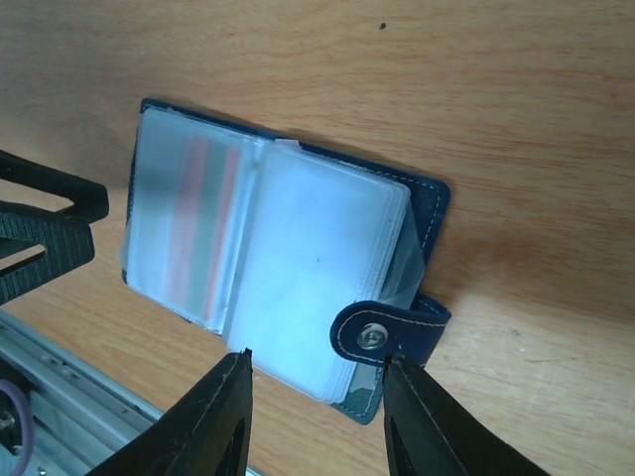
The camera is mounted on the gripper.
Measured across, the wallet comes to 0.094m.
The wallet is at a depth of 0.155m.
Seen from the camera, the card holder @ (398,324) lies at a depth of 0.120m.
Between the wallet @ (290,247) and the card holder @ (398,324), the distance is 0.055m.
